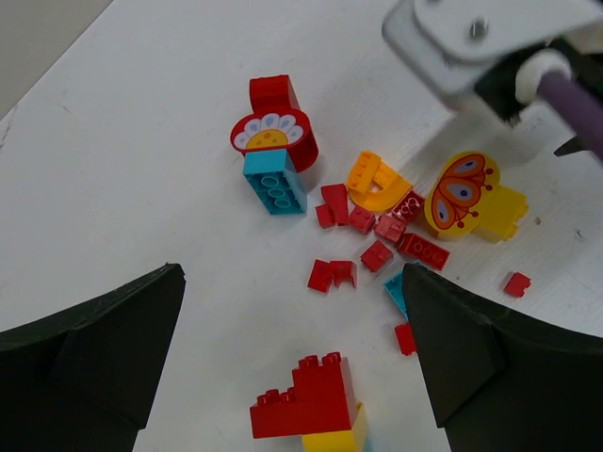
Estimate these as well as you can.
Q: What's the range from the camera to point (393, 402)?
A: 26.9 cm
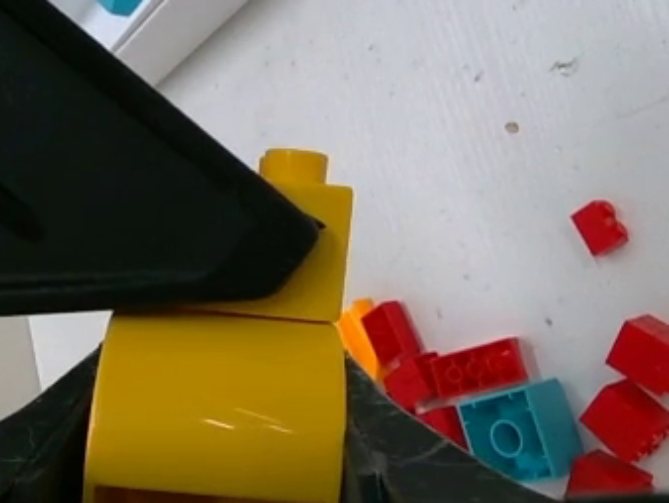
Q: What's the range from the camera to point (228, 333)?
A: 10.3 cm
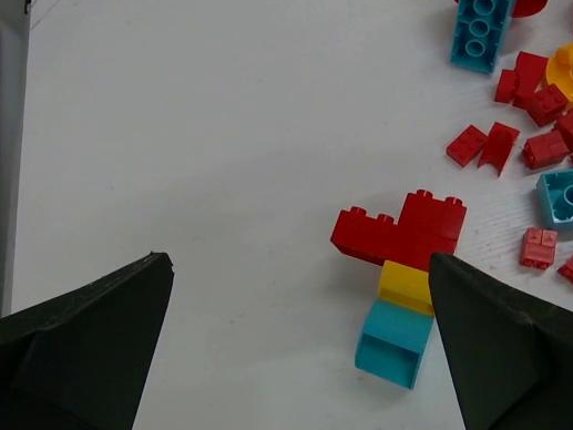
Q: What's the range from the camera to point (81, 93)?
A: 42.9 cm
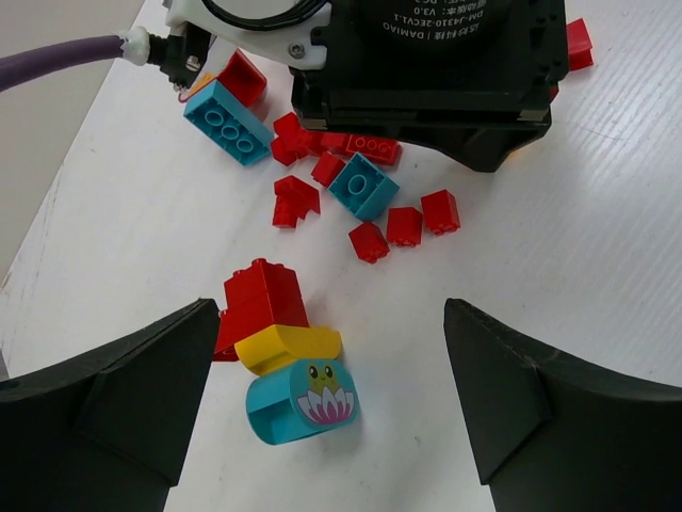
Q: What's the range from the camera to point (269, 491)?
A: 27.6 cm
